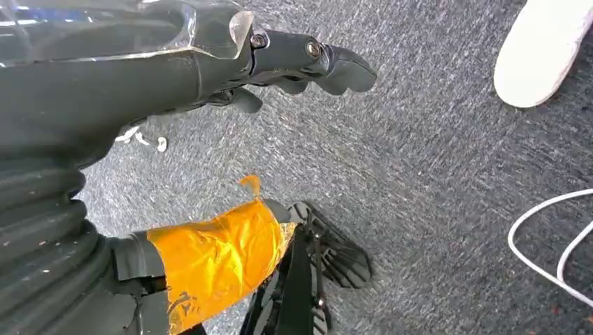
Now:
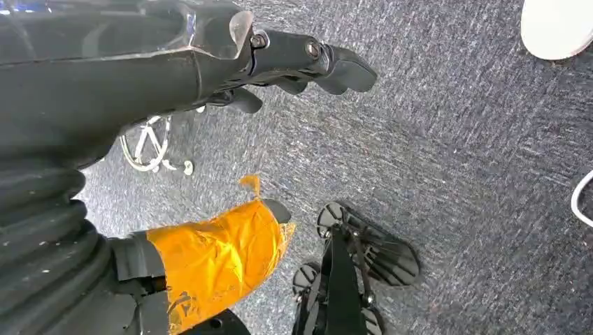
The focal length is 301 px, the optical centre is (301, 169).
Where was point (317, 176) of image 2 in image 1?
[289, 174]
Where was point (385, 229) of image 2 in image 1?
[345, 235]
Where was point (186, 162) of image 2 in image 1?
[160, 139]
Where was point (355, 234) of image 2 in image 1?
[317, 235]
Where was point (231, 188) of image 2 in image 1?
[203, 171]
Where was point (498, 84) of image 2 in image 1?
[467, 118]
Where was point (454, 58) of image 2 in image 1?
[433, 86]
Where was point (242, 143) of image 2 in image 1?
[220, 129]
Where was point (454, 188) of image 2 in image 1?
[413, 207]
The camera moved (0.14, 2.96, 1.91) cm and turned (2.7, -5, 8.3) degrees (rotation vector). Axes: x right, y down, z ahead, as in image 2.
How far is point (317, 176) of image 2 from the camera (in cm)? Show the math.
In image 1: (289, 174)
Lens distortion: small
With the camera's turn undone = (289, 174) rotated by (-2.7, 5, -8.3) degrees = (317, 188)
Disparity in y = 188 - 176 = 12 px
Pixels from centre = 188 - 169 = 19 px
Depth = (focal length × move down - pixels from centre × move ahead) / disparity = (301 × 2.96 - 19 × 1.91) / 12 = (890.96 - 36.29) / 12 = 854.67 / 12 = 71.2 cm
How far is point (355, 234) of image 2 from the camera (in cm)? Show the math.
In image 1: (317, 235)
Lens distortion: small
With the camera's turn undone = (317, 235) rotated by (-2.7, 5, -8.3) degrees = (354, 246)
Disparity in y = 246 - 234 = 12 px
Pixels from centre = 246 - 169 = 77 px
Depth = (focal length × move down - pixels from centre × move ahead) / disparity = (301 × 2.96 - 77 × 1.91) / 12 = (890.96 - 147.07) / 12 = 743.89 / 12 = 62.0 cm
